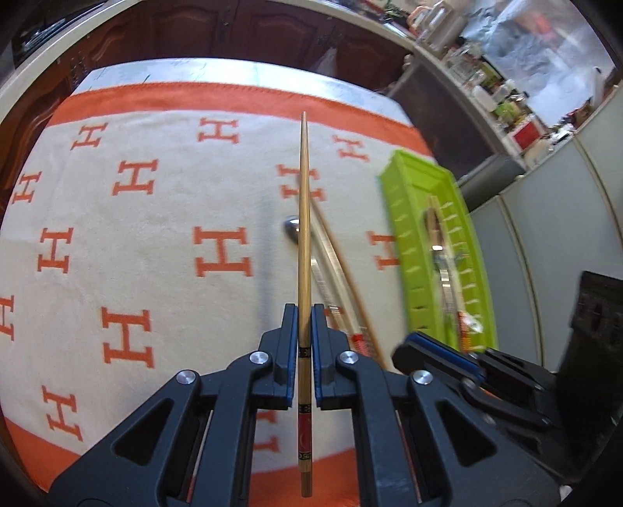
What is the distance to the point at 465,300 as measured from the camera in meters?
0.257

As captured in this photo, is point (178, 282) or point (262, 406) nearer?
point (262, 406)

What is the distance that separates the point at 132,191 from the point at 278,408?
0.218 meters

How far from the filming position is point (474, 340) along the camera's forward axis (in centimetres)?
23.1

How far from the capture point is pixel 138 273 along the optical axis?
0.158m

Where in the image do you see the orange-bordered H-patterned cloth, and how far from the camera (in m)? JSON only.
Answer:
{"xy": [117, 234], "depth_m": 0.161}

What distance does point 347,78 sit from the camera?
0.840m

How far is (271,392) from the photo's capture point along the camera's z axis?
0.225 ft

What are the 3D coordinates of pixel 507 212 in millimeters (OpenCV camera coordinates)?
(585, -94, 505)

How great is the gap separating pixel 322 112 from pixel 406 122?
0.227 metres

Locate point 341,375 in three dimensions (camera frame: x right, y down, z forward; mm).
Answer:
(13, 47, 77)

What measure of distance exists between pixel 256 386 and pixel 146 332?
0.129 m

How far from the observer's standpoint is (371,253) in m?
0.246

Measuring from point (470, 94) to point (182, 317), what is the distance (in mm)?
996

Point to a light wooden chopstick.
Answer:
(304, 218)

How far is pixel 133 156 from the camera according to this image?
19.2 centimetres

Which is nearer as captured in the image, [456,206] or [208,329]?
[208,329]

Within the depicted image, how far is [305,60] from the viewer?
0.738 metres

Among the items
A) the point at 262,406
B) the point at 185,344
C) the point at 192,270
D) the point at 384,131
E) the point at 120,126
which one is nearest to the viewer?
the point at 262,406
